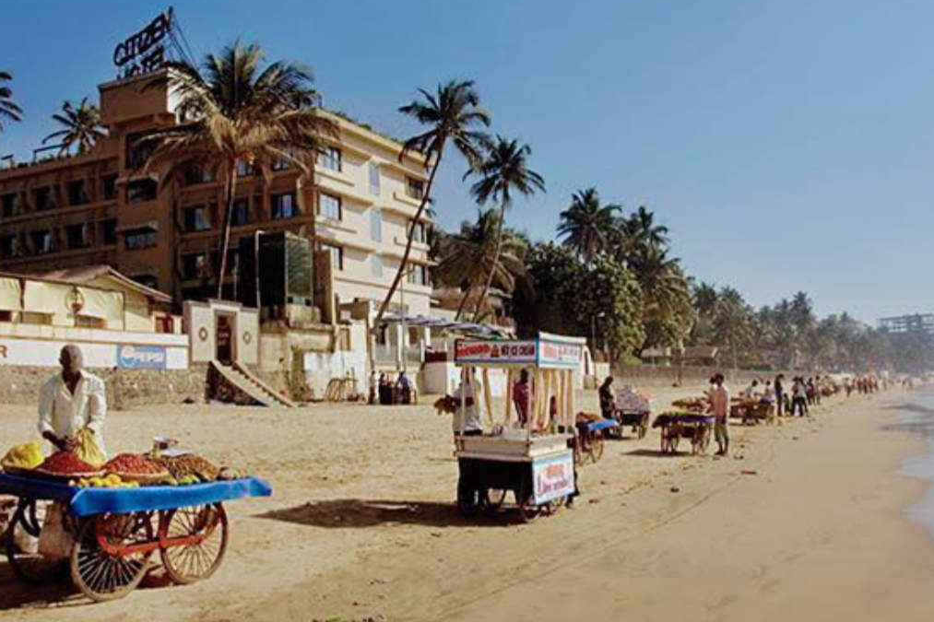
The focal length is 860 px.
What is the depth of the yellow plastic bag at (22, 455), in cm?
727.7
